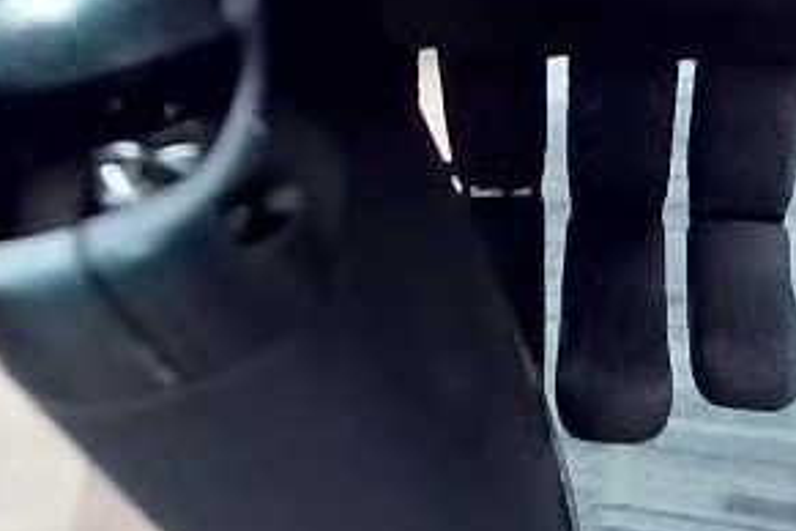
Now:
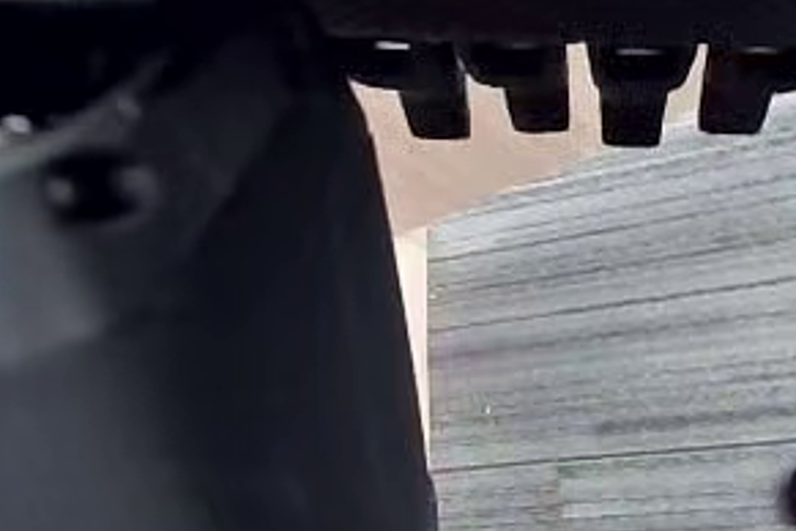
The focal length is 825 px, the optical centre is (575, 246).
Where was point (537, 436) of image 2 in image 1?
hidden
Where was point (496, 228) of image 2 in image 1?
hidden
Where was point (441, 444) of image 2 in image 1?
hidden
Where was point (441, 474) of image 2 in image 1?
hidden
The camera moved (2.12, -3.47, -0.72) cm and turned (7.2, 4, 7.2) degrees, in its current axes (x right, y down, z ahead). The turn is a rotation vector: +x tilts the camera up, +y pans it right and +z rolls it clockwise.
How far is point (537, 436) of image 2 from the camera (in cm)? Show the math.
Match in image 1: hidden, so can't triangulate
Depth by eye ≈ 65.5 cm
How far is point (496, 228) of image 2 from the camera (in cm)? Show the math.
Match in image 1: hidden, so can't triangulate
Depth by eye ≈ 70.9 cm
